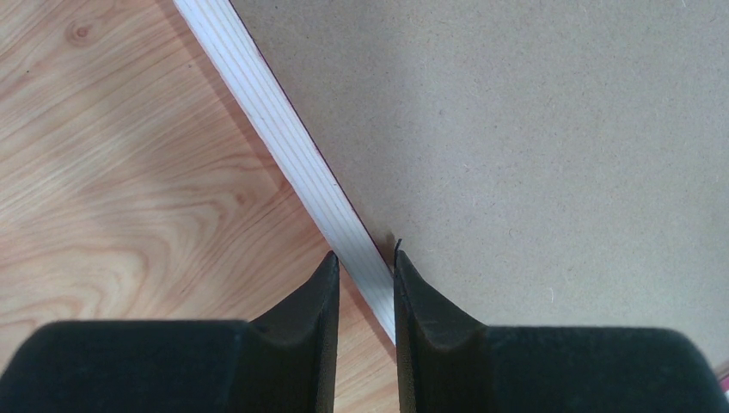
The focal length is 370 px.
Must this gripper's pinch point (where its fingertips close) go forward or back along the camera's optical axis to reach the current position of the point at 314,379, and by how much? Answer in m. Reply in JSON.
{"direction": "back", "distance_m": 0.073}

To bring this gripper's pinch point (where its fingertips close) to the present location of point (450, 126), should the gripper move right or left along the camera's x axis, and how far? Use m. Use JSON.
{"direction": "right", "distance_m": 0.032}

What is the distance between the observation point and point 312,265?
0.158 meters

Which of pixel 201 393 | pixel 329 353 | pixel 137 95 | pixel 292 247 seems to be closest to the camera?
pixel 201 393

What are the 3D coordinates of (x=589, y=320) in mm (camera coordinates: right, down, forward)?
(111, 56, 187)

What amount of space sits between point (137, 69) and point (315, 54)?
6.0 centimetres

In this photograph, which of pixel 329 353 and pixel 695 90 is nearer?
pixel 329 353

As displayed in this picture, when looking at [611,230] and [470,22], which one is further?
[611,230]

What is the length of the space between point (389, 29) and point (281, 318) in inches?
4.12

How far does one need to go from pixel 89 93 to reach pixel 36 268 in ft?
0.225

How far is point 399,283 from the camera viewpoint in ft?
0.392

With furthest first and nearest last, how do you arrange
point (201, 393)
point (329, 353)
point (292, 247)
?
point (292, 247) > point (329, 353) > point (201, 393)

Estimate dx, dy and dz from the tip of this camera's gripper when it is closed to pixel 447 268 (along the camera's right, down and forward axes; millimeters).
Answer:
(34, 7, 15)

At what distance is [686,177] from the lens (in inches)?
6.76

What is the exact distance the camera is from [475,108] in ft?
0.477

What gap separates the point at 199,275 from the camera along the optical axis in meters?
0.150

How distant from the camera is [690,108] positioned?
0.162 meters

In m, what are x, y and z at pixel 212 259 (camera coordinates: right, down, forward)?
(-0.064, 0.020, 0.149)

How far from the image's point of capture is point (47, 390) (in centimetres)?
3.1

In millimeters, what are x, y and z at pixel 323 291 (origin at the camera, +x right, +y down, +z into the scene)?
(-13, 21, 98)

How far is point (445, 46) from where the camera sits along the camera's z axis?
13.6 cm

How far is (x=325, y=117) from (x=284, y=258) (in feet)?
0.198

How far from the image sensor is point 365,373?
179 mm

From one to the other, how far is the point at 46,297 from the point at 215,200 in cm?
7.4

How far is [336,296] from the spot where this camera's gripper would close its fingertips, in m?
0.036

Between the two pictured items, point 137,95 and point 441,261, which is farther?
point 441,261

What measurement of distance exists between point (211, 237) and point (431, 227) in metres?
0.089
